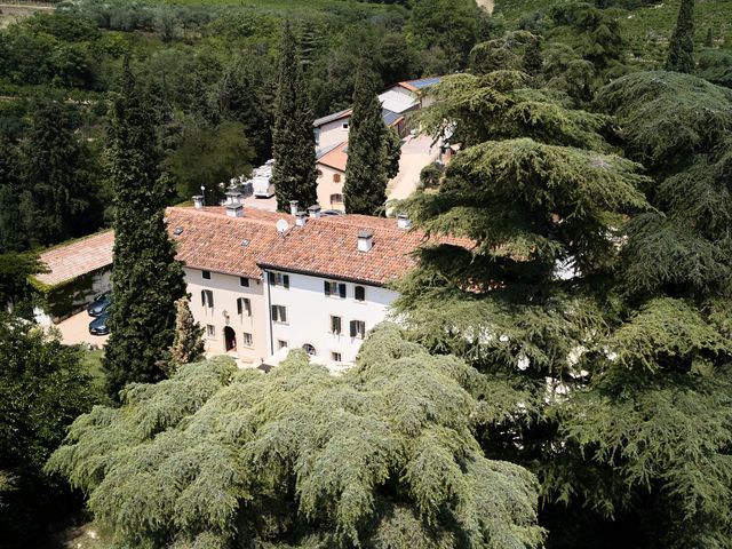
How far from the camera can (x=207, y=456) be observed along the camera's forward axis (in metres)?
11.8

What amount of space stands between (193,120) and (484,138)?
185ft

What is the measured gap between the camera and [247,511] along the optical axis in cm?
1231

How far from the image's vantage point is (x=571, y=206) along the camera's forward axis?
16.0 meters

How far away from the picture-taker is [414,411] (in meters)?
11.8

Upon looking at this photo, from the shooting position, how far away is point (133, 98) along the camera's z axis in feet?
145

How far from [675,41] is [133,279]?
132ft

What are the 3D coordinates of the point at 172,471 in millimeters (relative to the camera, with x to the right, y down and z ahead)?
(-3281, 3339, 11695)

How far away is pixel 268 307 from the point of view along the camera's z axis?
34.3 m

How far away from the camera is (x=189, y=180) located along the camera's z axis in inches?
2126

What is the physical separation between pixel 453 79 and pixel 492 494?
944 cm

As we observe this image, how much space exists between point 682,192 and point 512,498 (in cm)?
844

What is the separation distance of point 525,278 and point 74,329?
31.1m

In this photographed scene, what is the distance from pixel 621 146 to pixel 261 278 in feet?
65.0

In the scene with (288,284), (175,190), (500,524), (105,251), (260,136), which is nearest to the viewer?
(500,524)

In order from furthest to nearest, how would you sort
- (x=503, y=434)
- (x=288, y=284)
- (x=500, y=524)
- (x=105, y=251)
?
(x=105, y=251)
(x=288, y=284)
(x=503, y=434)
(x=500, y=524)

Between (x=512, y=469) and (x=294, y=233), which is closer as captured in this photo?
(x=512, y=469)

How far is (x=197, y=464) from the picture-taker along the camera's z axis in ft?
38.6

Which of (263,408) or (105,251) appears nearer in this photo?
(263,408)

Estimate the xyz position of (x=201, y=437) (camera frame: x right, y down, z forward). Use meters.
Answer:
(-2.94, 2.92, 12.38)

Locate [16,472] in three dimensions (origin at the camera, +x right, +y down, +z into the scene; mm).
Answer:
(-10546, 5989, 20859)

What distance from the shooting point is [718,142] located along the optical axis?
53.1ft

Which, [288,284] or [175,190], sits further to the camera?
[175,190]
